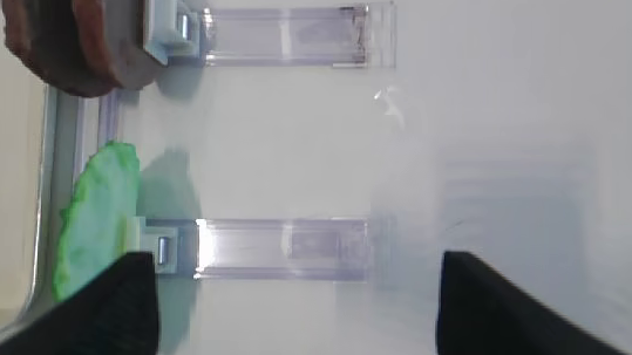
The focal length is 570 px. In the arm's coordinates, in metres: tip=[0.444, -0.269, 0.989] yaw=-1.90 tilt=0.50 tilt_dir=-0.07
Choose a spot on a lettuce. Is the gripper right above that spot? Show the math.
Lettuce: at (96, 220)
Where the gripper would land: (344, 250)
Offset right in the picture ≈ -0.109 m
Offset up in the picture ≈ 0.016 m
Picture right, in the arm's axes = (cos(yaw), sin(yaw)) = (cos(-1.90), sin(-1.90)) = (-0.323, -0.946)
Picture up, in the arm's axes = (-sin(yaw), cos(yaw)) = (0.946, -0.323)
Move = offset right × picture right + offset up × picture up = -0.109 × (-0.323, -0.946) + 0.016 × (0.946, -0.323) = (0.050, 0.098) m
Goal = tip + move = (0.444, -0.269) + (0.050, 0.098) = (0.494, -0.171) m
Distance to move = √(0.050² + 0.098²) = 0.110 m
Lined up (within 0.02 m)? 0.110 ≥ 0.02, so no
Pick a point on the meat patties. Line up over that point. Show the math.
Meat patties: at (77, 2)
Where the gripper would land: (344, 250)
Offset right in the picture ≈ -0.115 m
Offset up in the picture ≈ 0.114 m
Picture right, in the arm's axes = (cos(yaw), sin(yaw)) = (cos(-1.90), sin(-1.90)) = (-0.323, -0.946)
Picture up, in the arm's axes = (-sin(yaw), cos(yaw)) = (0.946, -0.323)
Move = offset right × picture right + offset up × picture up = -0.115 × (-0.323, -0.946) + 0.114 × (0.946, -0.323) = (0.145, 0.072) m
Goal = tip + move = (0.444, -0.269) + (0.145, 0.072) = (0.589, -0.197) m
Distance to move = √(0.145² + 0.072²) = 0.162 m
Already lined up (within 0.02 m)? 0.162 ≥ 0.02, so no
